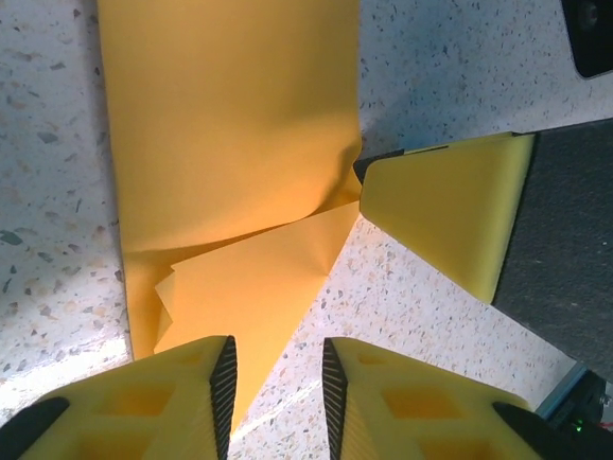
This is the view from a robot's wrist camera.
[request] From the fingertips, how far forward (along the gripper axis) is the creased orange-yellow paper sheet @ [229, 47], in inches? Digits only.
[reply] 2.6
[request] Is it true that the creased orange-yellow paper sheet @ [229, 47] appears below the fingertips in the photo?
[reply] no
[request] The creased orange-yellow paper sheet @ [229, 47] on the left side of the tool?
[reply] yes
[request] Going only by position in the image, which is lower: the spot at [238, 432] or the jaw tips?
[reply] the spot at [238, 432]
